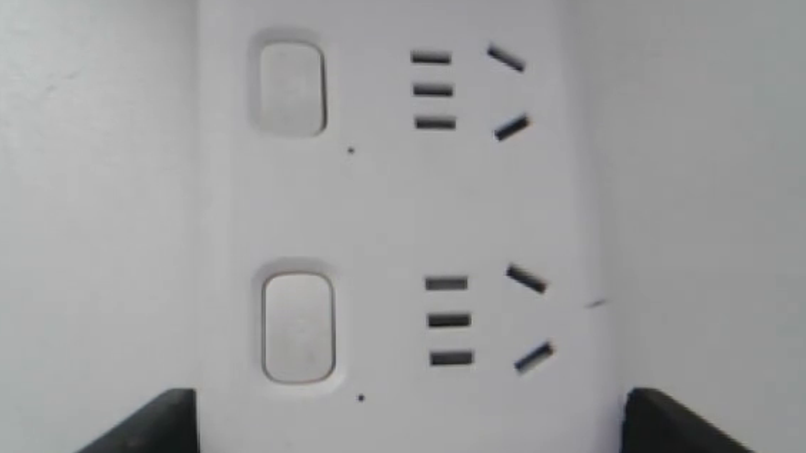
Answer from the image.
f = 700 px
Operator: A graduated filter darkens the photo progressively toward its bottom edge. Which of the switch seen at (297,297) or the power strip seen at (408,366) gets darkened more?
Robot: the power strip
Operator: If paint floods the photo upward from the bottom, does the power strip seen at (408,366) stay clear of it longer than the switch seen at (297,297)?
Robot: no
